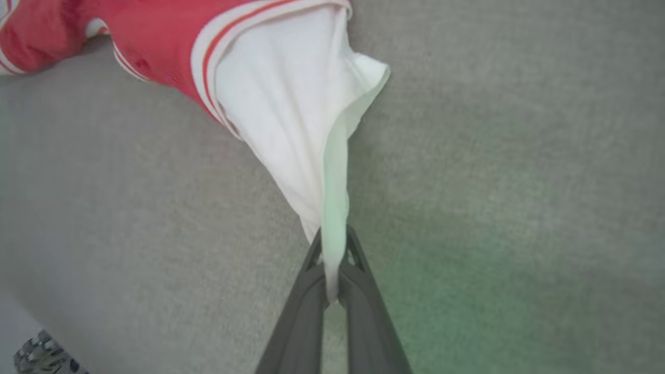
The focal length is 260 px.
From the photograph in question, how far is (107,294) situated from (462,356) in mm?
204

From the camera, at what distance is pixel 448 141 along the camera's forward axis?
4.96 inches

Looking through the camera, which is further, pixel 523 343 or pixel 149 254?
pixel 149 254

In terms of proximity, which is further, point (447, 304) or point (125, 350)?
point (125, 350)

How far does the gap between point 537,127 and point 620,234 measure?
5.9 centimetres

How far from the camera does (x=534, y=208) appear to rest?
0.115 meters

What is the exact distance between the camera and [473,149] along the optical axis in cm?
12.3

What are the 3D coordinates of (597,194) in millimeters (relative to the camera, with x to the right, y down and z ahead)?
(120, 3, 111)

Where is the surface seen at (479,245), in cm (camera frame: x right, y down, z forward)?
(6.8, 2.7, 11.7)

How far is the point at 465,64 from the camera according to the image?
0.433 ft

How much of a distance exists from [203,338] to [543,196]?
186 mm

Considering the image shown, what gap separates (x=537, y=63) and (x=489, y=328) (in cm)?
13.1

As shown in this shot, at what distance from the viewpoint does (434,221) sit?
0.400 ft

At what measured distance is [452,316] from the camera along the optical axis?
116mm

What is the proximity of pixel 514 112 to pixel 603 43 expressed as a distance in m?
0.062

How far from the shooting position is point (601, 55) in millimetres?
122

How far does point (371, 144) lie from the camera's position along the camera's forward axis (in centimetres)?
13.2

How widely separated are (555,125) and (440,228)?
0.074 m

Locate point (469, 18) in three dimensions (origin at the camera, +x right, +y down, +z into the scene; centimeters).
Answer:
(7.5, -9.2, 13.7)

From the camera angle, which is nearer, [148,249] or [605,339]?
[605,339]

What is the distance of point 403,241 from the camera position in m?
0.123
